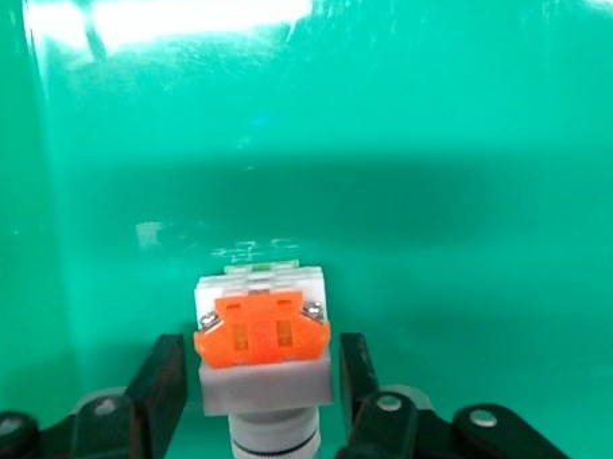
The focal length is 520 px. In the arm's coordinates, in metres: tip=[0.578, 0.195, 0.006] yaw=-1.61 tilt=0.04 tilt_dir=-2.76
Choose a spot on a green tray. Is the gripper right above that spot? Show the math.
Green tray: at (423, 80)
Going straight down, the gripper lands at: (262, 384)
Gap right in the picture ≈ 0.051 m
Gap up in the picture ≈ 0.094 m
Picture right, in the arm's axes = (cos(yaw), sin(yaw)) = (cos(-1.61), sin(-1.61)) = (-0.039, -0.999)
Picture up, in the arm's axes = (-sin(yaw), cos(yaw)) = (0.999, -0.039)
Move = gap right * picture right + gap up * picture up = 0.051 * (-0.039, -0.999) + 0.094 * (0.999, -0.039) = (0.092, -0.055) m
New position = tip + move = (0.578, 0.195) + (0.092, -0.055) = (0.670, 0.140) m
Length of the move = sqrt(0.092^2 + (-0.055)^2) = 0.107 m
Lined up (within 0.02 m)? 0.107 >= 0.02, so no
